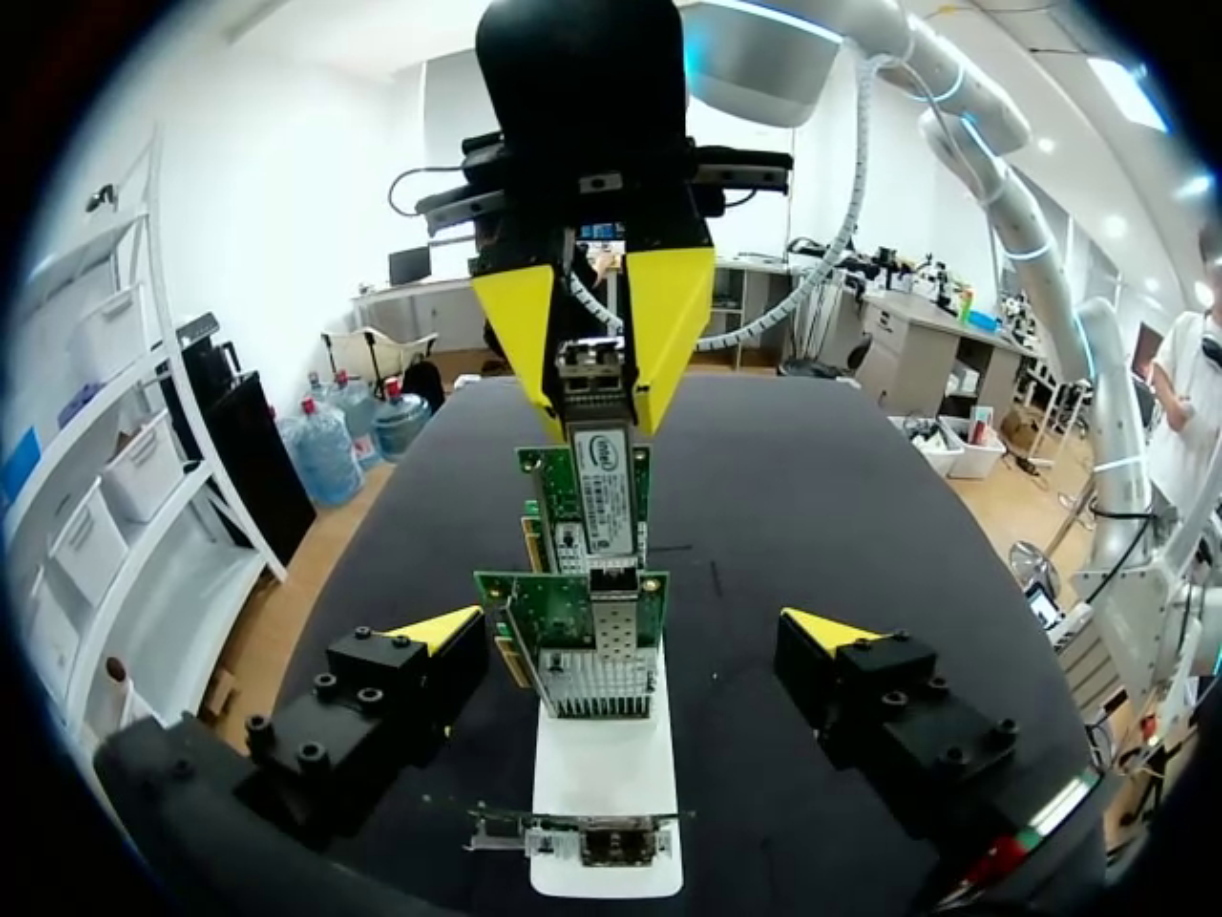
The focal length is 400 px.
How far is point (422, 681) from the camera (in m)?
0.066
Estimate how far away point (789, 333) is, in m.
2.461
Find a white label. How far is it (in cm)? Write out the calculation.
Pixel: (600, 449)
Opposite edges: (580, 496), (628, 490)
Size in the image = √((628 − 580)² + (496 − 490)²) = 48 px
True size ≈ 1.3 cm
Distance = focal length × true size ÷ size in the image = 400 × 1.3 ÷ 48 = 10.8 cm
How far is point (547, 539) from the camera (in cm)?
21.6
